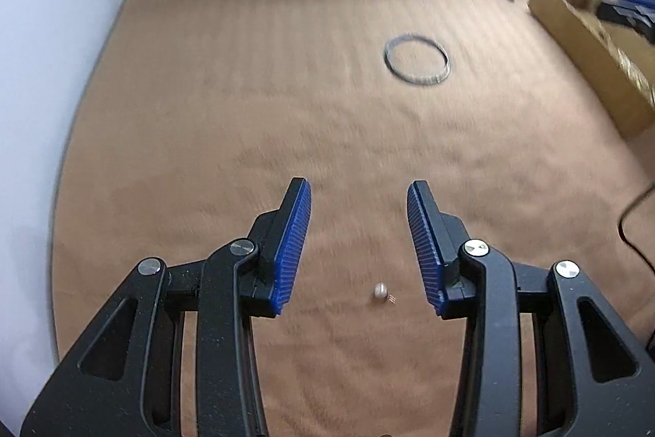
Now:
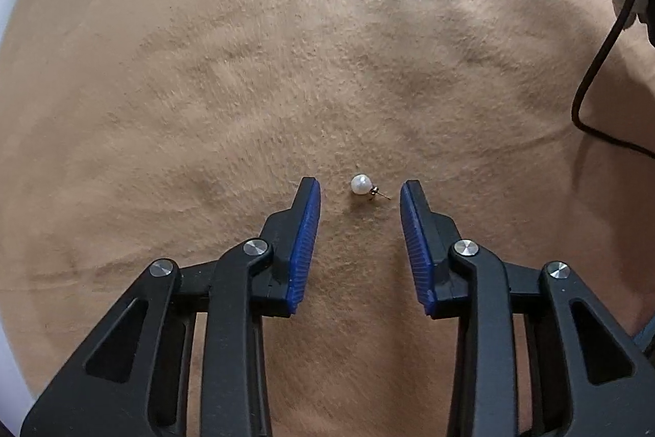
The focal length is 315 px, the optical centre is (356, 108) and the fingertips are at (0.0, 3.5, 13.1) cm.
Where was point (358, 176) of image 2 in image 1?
[379, 285]
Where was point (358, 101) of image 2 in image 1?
[389, 236]
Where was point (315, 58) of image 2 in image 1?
[366, 203]
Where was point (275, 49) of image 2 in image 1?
[340, 190]
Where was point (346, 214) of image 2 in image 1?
[367, 306]
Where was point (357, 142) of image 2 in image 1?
[383, 263]
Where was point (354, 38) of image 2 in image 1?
[394, 193]
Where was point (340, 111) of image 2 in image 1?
[376, 241]
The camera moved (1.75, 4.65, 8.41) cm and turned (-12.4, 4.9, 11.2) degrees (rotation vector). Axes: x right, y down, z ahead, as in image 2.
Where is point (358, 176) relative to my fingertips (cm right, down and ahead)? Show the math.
In image 1: (379, 285)
Lens distortion: too large to triangulate
Depth by eye: about 13.4 cm
Right of the camera = (x - centre x) * depth / focal length = (358 - 356) * 13.4 / 315 = 0.1 cm
Down from the camera = (y - centre y) * depth / focal length = (176 - 108) * 13.4 / 315 = 2.9 cm
Offset = (right, down, depth) - fingertips = (0.1, 2.9, 13.4) - (0.0, 3.5, 13.1) = (0.1, -0.6, 0.3) cm
Would the fingertips close on that exact spot? yes
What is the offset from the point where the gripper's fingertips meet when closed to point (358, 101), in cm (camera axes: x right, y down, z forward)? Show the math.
In image 1: (389, 236)
Lens distortion: too large to triangulate
Depth by eye: about 15.3 cm
Right of the camera = (x - centre x) * depth / focal length = (358 - 356) * 15.3 / 315 = 0.1 cm
Down from the camera = (y - centre y) * depth / focal length = (101 - 108) * 15.3 / 315 = -0.3 cm
Offset = (right, down, depth) - fingertips = (0.1, -0.3, 15.3) - (0.0, 3.5, 13.1) = (0.1, -3.8, 2.2) cm
Would the fingertips close on that exact spot? no
